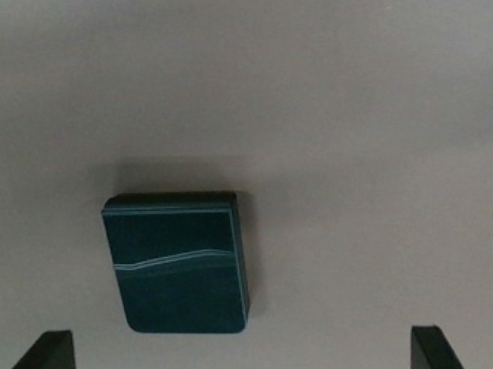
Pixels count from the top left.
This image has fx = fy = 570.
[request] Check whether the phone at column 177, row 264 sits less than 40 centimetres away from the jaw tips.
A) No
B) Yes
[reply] B)
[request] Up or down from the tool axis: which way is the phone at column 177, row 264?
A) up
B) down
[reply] B)
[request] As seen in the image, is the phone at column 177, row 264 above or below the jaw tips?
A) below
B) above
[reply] B)
